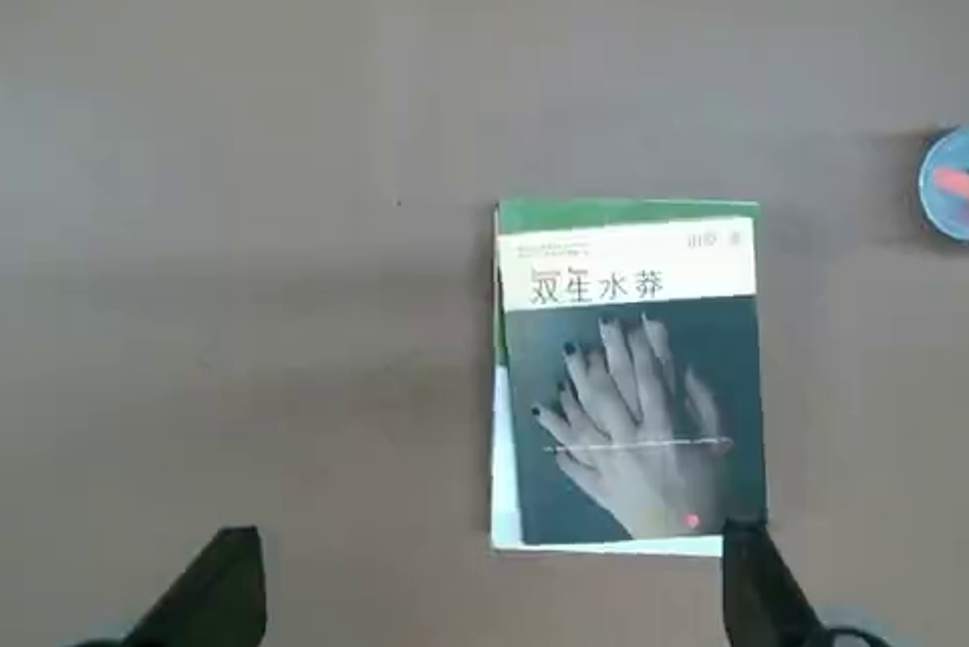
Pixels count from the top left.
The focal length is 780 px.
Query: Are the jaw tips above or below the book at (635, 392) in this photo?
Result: Below.
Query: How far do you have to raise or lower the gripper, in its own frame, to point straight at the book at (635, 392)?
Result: Down: 7.8 centimetres.
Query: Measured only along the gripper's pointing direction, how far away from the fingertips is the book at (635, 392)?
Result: 35.3 centimetres.
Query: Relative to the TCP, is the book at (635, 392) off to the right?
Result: Yep
